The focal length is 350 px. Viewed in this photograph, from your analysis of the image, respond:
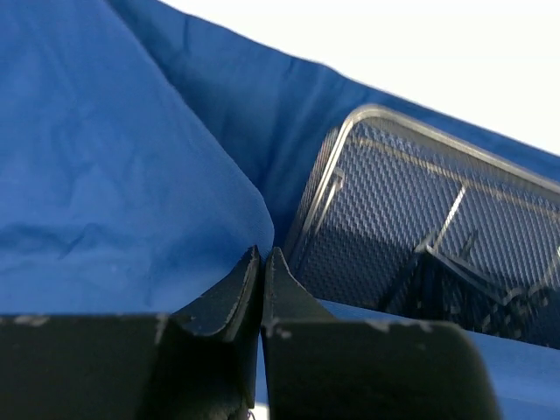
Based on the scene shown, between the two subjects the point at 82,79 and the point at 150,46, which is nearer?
the point at 82,79

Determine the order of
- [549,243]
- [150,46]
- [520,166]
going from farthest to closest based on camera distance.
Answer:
[549,243] > [520,166] > [150,46]

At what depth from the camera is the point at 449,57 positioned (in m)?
0.330

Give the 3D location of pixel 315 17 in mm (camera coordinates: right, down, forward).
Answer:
(33, -176, 305)

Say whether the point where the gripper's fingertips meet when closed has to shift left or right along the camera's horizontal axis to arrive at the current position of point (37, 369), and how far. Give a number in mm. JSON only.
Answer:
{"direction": "left", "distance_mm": 16}

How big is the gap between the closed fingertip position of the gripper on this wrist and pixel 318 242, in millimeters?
217

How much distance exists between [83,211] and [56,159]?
0.048 meters

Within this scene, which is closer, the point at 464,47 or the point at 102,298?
the point at 102,298

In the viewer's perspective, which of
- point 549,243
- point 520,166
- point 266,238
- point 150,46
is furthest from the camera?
point 549,243

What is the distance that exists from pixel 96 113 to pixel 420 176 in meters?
0.308

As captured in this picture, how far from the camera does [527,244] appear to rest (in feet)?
1.301

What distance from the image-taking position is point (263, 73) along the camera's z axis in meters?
0.312

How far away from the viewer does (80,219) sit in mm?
285

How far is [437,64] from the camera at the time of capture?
0.330 metres

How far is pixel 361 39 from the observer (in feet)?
1.034

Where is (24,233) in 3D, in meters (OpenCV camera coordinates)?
(-0.212, 0.016, 0.285)

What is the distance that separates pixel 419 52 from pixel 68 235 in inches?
14.08

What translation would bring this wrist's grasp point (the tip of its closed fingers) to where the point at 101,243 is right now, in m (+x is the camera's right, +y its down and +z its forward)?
(-0.141, 0.008, 0.134)

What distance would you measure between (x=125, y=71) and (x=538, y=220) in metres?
0.451

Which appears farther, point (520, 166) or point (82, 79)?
point (520, 166)

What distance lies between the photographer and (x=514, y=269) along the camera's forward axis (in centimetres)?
40.3

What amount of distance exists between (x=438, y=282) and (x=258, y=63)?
0.306 metres

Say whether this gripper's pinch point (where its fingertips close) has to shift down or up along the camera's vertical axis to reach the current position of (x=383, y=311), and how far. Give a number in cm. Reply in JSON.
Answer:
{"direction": "down", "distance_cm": 9.4}

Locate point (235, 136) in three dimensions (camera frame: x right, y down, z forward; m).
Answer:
(-0.040, -0.073, 0.323)

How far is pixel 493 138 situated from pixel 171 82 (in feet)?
1.069

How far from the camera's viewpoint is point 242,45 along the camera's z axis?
0.997 feet

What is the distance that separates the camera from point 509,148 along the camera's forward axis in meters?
0.360
